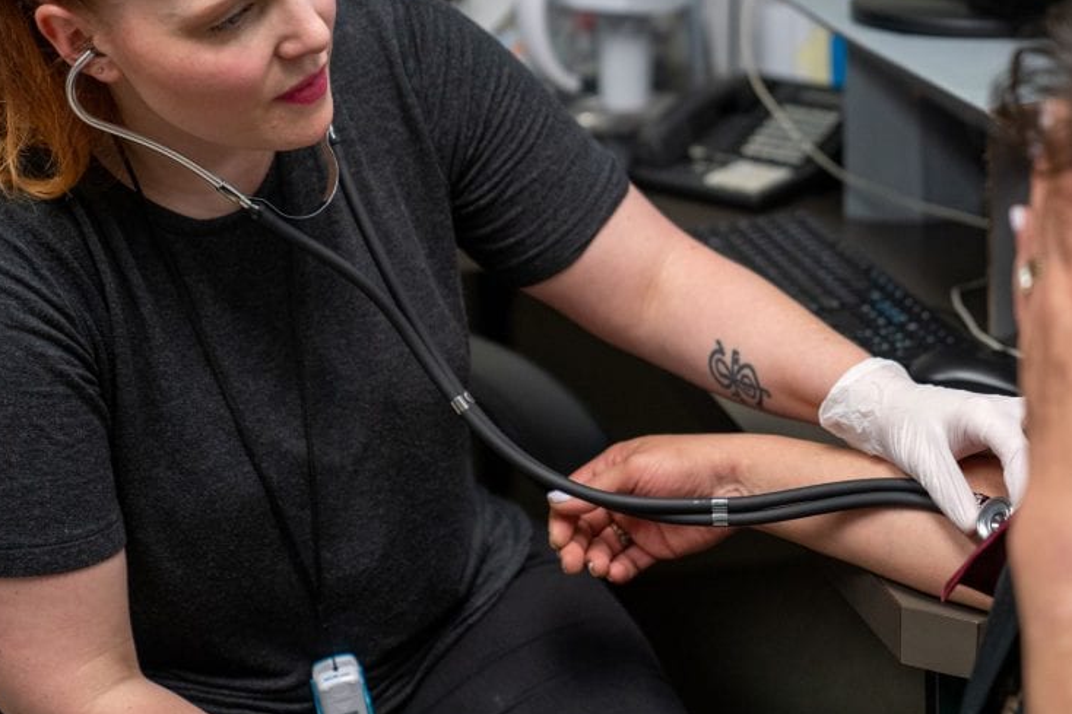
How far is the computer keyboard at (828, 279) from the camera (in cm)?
155.3
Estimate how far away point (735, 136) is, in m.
1.978
